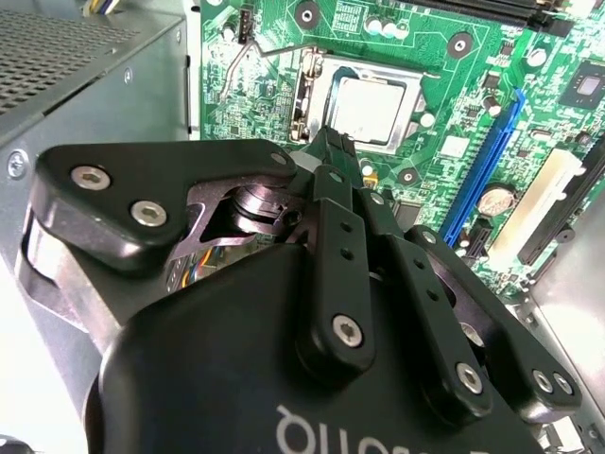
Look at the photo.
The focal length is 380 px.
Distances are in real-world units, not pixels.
Q: dist pixel (527, 390) to pixel (362, 352)?
A: Measured point to point, pixel (527, 390) and pixel (362, 352) are 5.0 centimeters apart.
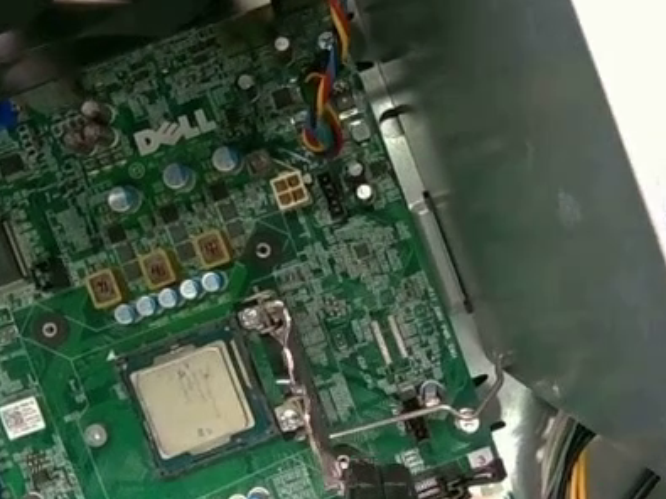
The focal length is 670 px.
Q: dist pixel (493, 12) to pixel (422, 245)?
A: Measured point to point, pixel (493, 12) and pixel (422, 245) are 12.4 centimeters apart.
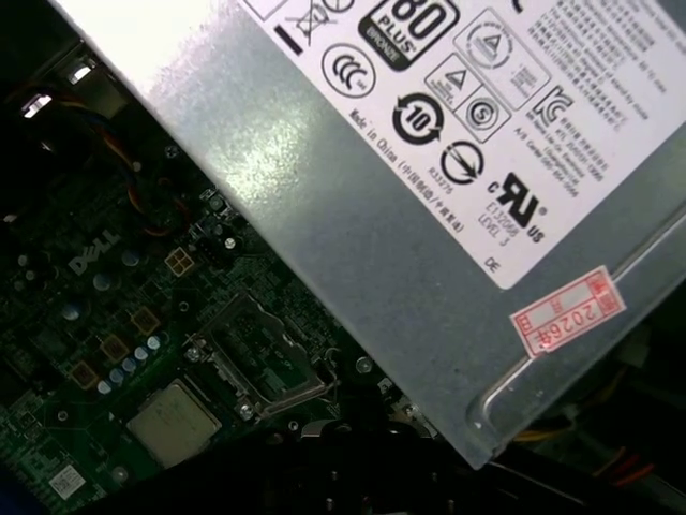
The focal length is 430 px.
Q: dist pixel (670, 335) to pixel (572, 382)?
A: Measured point to point, pixel (670, 335) and pixel (572, 382) are 19.1 centimeters apart.
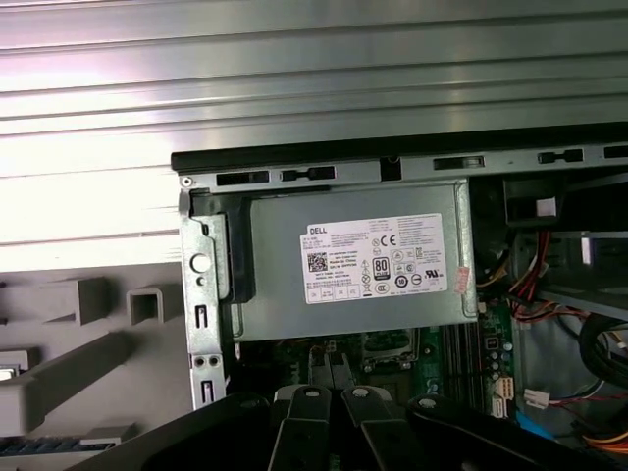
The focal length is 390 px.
Q: dist pixel (240, 42) to pixel (454, 360)?
A: Measured point to point, pixel (240, 42) and pixel (454, 360) are 35.7 centimeters apart.
